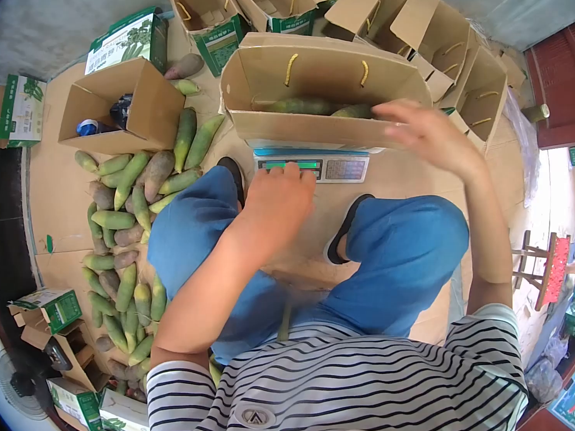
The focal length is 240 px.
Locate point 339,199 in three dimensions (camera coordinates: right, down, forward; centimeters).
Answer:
(15.8, -4.8, 72.0)

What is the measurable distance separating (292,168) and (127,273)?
771 mm

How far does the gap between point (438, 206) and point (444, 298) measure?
692 mm

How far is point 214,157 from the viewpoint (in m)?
0.73

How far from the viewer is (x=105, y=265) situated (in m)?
0.67

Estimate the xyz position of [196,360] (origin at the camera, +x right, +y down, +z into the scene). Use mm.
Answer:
(-127, 200, 266)

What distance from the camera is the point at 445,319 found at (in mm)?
760

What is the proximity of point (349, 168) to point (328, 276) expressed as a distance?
13.94 inches

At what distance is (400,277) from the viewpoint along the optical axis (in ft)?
1.10

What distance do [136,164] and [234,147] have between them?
32.8 centimetres

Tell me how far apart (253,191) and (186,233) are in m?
0.09

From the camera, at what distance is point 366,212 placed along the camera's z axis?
0.53 metres

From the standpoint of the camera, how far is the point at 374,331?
0.39 m

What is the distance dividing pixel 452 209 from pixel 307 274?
53.8 centimetres

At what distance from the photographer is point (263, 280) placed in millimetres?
381

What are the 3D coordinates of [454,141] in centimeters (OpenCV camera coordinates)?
(18.3, -8.0, 20.6)

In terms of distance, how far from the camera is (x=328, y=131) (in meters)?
0.39

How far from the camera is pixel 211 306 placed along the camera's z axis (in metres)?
0.24
